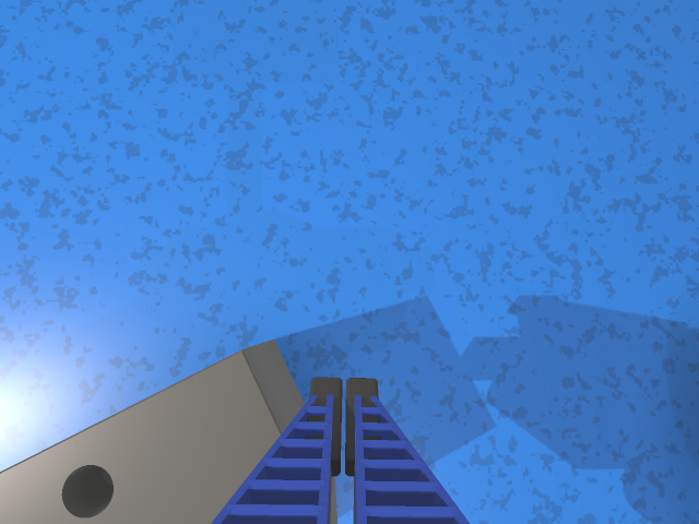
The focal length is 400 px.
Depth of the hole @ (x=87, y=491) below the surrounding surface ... 21mm
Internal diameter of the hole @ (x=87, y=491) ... 14mm
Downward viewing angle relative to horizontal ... 81 degrees
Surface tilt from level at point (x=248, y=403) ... 0 degrees
